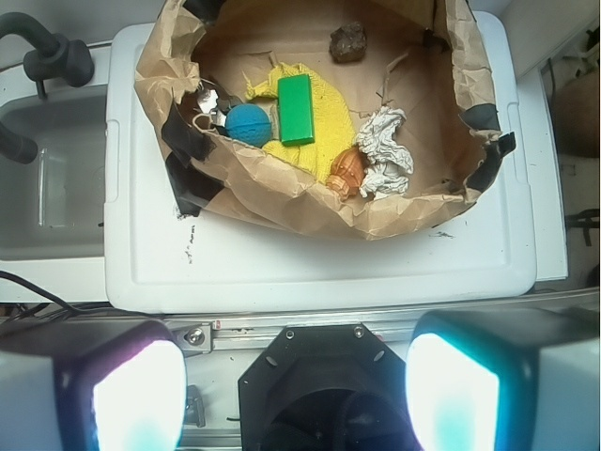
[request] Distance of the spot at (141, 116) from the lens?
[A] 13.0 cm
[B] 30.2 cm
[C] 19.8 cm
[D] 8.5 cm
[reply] [B]
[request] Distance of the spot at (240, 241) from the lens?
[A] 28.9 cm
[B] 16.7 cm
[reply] [A]
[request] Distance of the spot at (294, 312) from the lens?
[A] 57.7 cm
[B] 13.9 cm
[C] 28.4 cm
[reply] [C]
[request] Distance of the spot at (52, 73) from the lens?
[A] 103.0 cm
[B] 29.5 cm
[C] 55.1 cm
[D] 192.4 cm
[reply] [B]
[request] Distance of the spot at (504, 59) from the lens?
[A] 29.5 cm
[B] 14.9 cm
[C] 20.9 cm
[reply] [A]
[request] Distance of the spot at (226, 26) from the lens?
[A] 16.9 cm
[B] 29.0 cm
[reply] [B]
